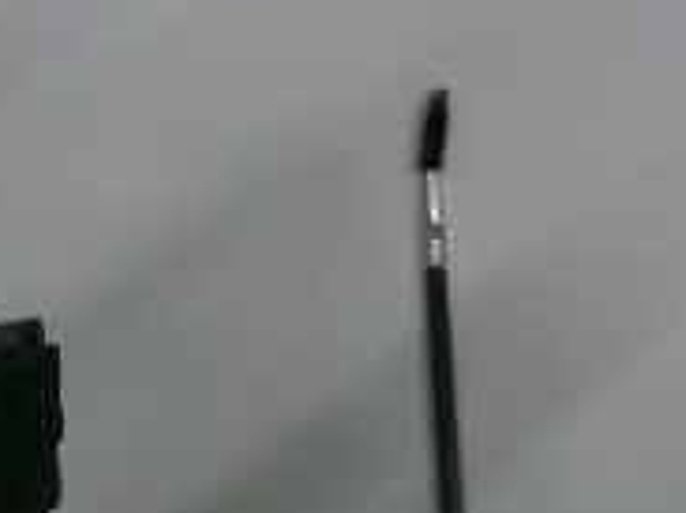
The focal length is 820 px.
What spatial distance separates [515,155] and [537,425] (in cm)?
8.0

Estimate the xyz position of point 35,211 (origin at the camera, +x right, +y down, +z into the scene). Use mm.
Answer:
(-86, -12, 232)

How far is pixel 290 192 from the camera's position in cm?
23.7

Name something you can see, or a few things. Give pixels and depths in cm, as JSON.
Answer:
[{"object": "brush", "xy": [447, 425], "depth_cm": 21.4}]

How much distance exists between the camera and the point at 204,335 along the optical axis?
0.726 ft

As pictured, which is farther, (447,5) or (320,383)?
(447,5)

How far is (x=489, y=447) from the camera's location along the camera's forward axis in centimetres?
21.4

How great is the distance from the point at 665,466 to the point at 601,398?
0.080 feet

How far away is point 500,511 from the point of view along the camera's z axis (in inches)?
8.18

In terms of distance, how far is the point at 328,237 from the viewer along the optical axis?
0.233m

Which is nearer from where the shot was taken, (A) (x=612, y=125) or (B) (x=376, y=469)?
(B) (x=376, y=469)

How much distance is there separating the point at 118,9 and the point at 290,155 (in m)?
0.072

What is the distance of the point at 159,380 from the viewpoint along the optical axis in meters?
0.216

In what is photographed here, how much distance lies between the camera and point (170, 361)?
21.8cm

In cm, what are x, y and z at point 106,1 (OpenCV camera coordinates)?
(-7.2, -7.7, 25.7)

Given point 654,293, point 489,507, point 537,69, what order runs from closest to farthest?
point 489,507 → point 654,293 → point 537,69

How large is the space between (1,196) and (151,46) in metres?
0.063

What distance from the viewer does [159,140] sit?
0.241 m
